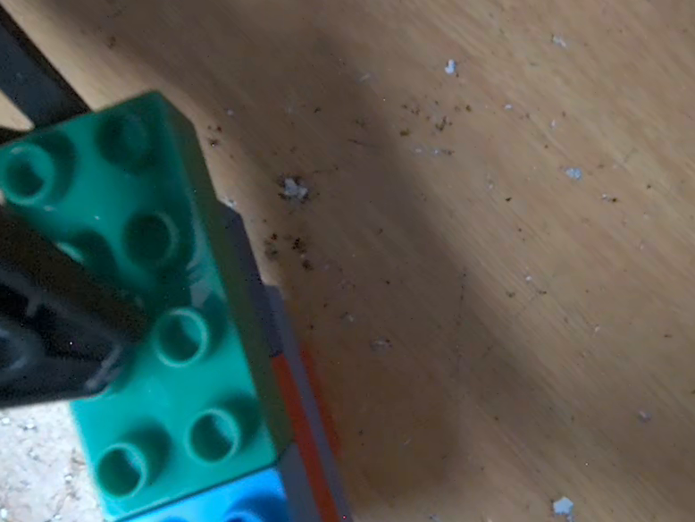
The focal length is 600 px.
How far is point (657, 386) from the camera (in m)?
0.174
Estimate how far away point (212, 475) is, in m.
0.101
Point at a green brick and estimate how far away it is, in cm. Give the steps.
Pixel: (102, 179)
Edge pixels: (87, 114), (209, 487)
Apparent size = √((209 − 87)² + (487 − 114)²) = 392 px
True size ≈ 6.2 cm
Distance from the camera = focal length × true size / apparent size = 600 × 6.2 / 392 = 9.5 cm
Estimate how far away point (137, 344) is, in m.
0.096
